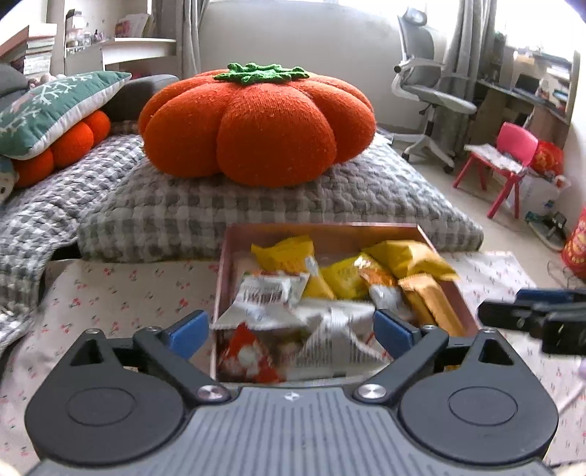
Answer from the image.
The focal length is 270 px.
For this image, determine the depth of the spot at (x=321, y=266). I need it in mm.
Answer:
The spot at (x=321, y=266) sits about 327 mm away.
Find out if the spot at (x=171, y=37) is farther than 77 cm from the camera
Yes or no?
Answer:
Yes
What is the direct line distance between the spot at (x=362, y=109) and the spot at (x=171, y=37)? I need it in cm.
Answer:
The distance is about 188.3 cm.
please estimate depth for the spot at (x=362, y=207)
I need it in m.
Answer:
Approximately 0.350 m.
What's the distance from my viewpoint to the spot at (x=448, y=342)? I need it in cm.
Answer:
About 8.3 cm from the camera.
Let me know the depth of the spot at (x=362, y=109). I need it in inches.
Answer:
That's 13.0 in.
